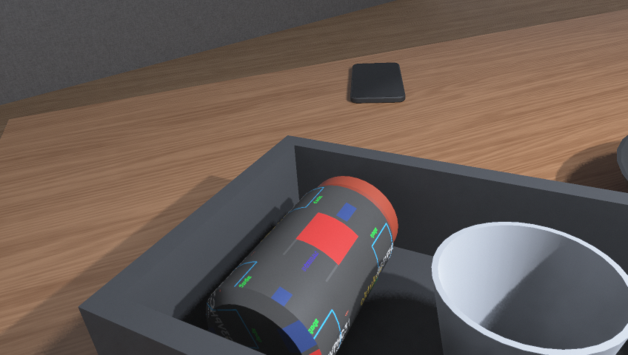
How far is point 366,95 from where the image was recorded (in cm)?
62.7

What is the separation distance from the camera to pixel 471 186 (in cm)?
31.1

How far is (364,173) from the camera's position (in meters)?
0.345

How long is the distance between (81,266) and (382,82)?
450mm

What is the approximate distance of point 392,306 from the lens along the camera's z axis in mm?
312

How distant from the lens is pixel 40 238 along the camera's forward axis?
1.334 feet

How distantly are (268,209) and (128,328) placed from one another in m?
0.148

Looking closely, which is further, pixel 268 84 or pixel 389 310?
pixel 268 84

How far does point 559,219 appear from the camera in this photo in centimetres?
29.4

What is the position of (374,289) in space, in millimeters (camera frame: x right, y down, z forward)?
(41, 76, 326)

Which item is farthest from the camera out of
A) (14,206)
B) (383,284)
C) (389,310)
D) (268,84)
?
(268,84)

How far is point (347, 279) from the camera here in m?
0.258

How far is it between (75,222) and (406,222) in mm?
288

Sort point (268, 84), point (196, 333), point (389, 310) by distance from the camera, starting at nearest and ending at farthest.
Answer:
point (196, 333)
point (389, 310)
point (268, 84)

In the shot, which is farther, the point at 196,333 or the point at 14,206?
the point at 14,206

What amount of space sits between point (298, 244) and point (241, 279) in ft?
0.121

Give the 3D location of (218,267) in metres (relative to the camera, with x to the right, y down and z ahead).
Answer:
(-0.060, 0.057, 0.302)

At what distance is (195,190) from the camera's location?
1.508 feet

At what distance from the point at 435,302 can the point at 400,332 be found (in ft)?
0.117

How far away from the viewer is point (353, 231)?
0.278 meters

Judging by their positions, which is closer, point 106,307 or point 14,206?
point 106,307

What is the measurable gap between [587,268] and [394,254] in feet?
0.468

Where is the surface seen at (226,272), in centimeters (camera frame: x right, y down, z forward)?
(-5.7, 6.2, 31.1)
